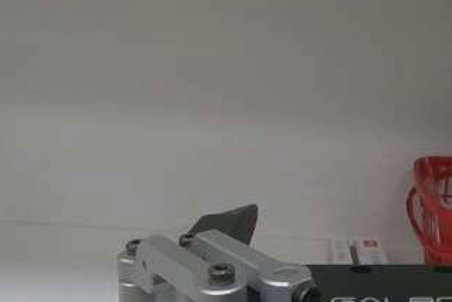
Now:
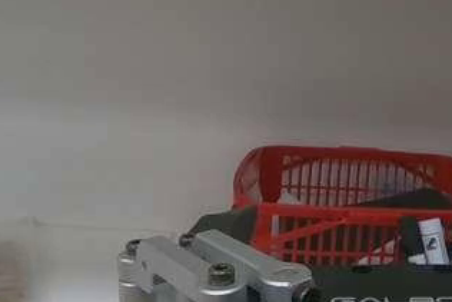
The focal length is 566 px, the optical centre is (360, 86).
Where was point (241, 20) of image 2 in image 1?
[403, 34]
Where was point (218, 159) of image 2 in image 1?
[373, 169]
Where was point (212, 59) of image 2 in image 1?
[373, 72]
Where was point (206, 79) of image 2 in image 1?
[367, 91]
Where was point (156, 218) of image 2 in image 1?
[311, 226]
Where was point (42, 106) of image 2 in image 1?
[207, 117]
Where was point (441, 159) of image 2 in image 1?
out of view
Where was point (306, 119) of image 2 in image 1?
out of view
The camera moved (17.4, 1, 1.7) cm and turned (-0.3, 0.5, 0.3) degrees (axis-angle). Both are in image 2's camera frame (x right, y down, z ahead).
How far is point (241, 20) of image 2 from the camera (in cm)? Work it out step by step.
Match in image 1: (403, 34)
Lens distortion: small
Without the rotation = (403, 34) rotated by (0.3, -0.5, -0.3) degrees = (398, 31)
Parallax in x = 398 − 241 = 157 px
Pixels from centre = 398 − 360 = 38 px
Depth = (focal length × move right − pixels from centre × move ahead) / parallax = (566 × 17.4 − 38 × 1.7) / 157 = (9848.4 − 64.6) / 157 = 9783.8 / 157 = 62.3 cm
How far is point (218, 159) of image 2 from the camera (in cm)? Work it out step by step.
Match in image 1: (373, 169)
Lens distortion: small
Without the rotation = (373, 169) rotated by (0.3, -0.5, -0.3) degrees = (368, 166)
Parallax in x = 368 − 218 = 150 px
Pixels from centre = 368 − 360 = 8 px
Depth = (focal length × move right − pixels from centre × move ahead) / parallax = (566 × 17.4 − 8 × 1.7) / 150 = (9848.4 − 13.6) / 150 = 9834.8 / 150 = 65.6 cm
